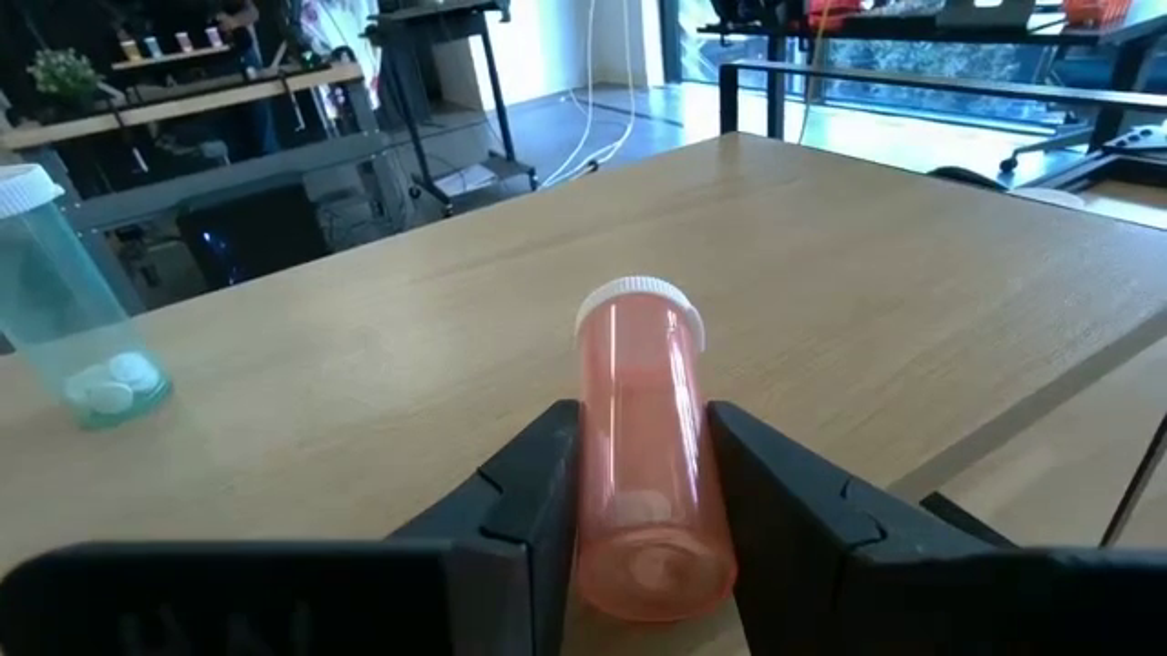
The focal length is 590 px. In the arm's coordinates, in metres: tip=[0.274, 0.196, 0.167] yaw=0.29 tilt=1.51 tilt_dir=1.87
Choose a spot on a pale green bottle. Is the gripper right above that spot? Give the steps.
Pale green bottle: at (75, 299)
Where the gripper would land: (643, 437)
Error right in the picture ≈ -0.131 m
Error up in the picture ≈ 0.035 m
Picture right, in the arm's axes = (cos(yaw), sin(yaw)) = (cos(0.29), sin(0.29)) = (0.958, 0.286)
Picture up, in the arm's axes = (-sin(yaw), cos(yaw)) = (-0.286, 0.958)
Move = error right × picture right + error up × picture up = -0.131 × (0.958, 0.286) + 0.035 × (-0.286, 0.958) = (-0.136, -0.004) m
New position = tip + move = (0.274, 0.196) + (-0.136, -0.004) = (0.138, 0.192) m
Distance to move = √((-0.136)² + (-0.004)²) = 0.136 m
Lined up (within 0.02 m)? 0.136 ≥ 0.02, so no
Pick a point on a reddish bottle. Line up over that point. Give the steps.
Reddish bottle: at (635, 365)
Where the gripper would land: (643, 437)
Error right in the picture ≈ 0.000 m
Error up in the picture ≈ 0.006 m
Picture right, in the arm's axes = (cos(yaw), sin(yaw)) = (cos(0.29), sin(0.29)) = (0.958, 0.286)
Picture up, in the arm's axes = (-sin(yaw), cos(yaw)) = (-0.286, 0.958)
Move = error right × picture right + error up × picture up = 0.000 × (0.958, 0.286) + 0.006 × (-0.286, 0.958) = (-0.002, 0.006) m
New position = tip + move = (0.274, 0.196) + (-0.002, 0.006) = (0.272, 0.202) m
Distance to move = √((-0.002)² + 0.006²) = 0.006 m
Lined up before the move (within 0.02 m)? 0.006 < 0.02, so yes
